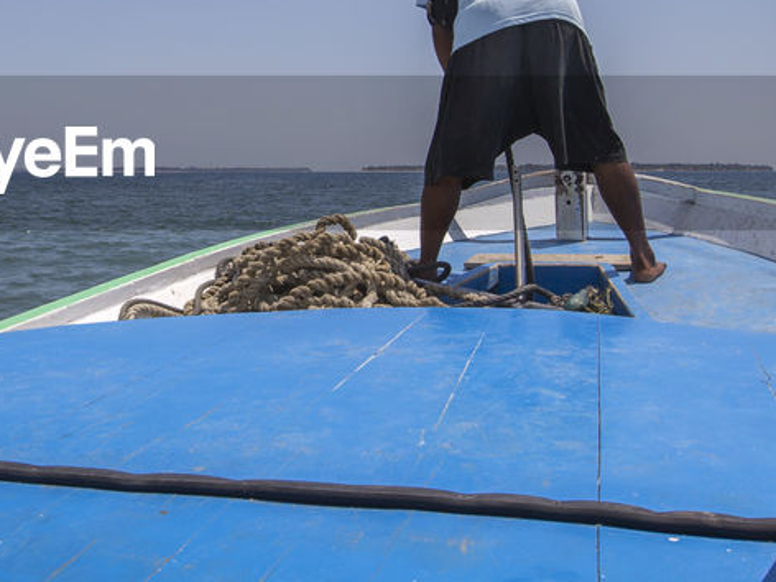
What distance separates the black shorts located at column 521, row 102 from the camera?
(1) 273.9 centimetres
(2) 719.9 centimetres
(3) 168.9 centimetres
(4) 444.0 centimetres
(4) 444.0 centimetres

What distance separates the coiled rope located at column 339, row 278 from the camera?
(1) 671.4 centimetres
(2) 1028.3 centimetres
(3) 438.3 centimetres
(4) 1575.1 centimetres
(3) 438.3 centimetres

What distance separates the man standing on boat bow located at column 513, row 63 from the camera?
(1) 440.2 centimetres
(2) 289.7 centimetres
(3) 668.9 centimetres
(1) 440.2 centimetres

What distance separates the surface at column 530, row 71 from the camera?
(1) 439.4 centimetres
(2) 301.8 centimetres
(1) 439.4 centimetres

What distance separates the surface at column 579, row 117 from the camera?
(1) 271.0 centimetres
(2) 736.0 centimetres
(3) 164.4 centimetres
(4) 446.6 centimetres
(4) 446.6 centimetres

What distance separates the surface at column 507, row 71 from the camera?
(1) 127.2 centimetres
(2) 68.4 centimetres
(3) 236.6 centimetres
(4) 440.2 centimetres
(4) 440.2 centimetres

